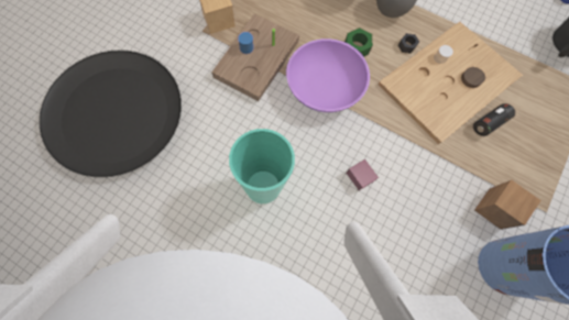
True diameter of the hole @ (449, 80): 1.7 cm
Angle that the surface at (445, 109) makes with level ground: 0°
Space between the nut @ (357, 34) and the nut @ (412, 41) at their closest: 4.6 cm
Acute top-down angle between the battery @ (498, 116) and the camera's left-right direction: 35°
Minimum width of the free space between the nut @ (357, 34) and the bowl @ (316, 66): 1.1 cm
